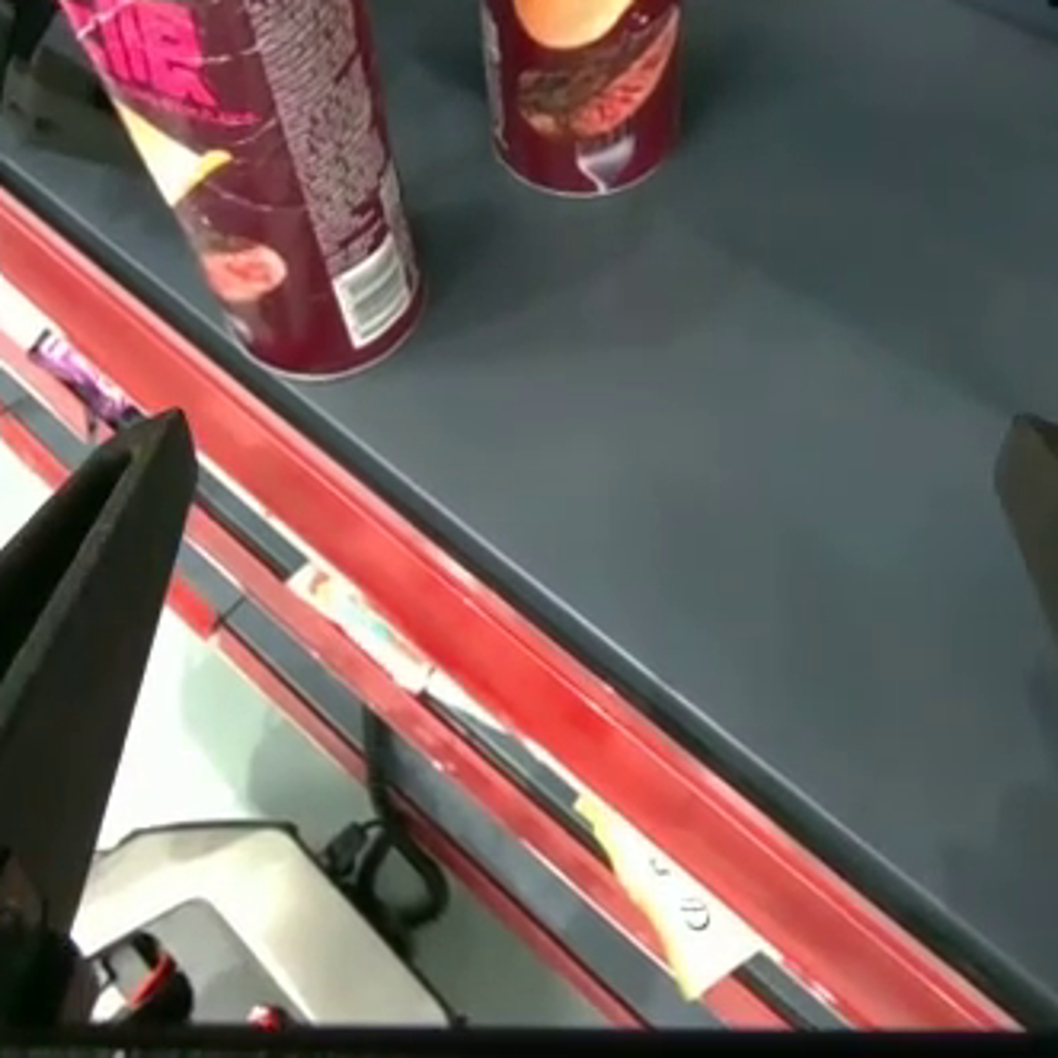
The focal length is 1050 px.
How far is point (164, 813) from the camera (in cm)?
118.1
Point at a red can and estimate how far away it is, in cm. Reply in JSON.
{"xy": [212, 4], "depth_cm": 20.6}
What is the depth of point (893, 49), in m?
0.384
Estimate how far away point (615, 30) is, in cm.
29.3
